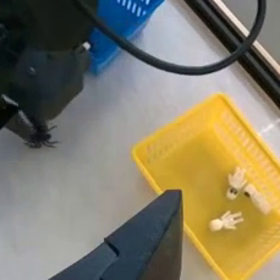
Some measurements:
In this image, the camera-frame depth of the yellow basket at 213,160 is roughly 16 inches.
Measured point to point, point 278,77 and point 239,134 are 4 inches apart.
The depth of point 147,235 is 3 inches.
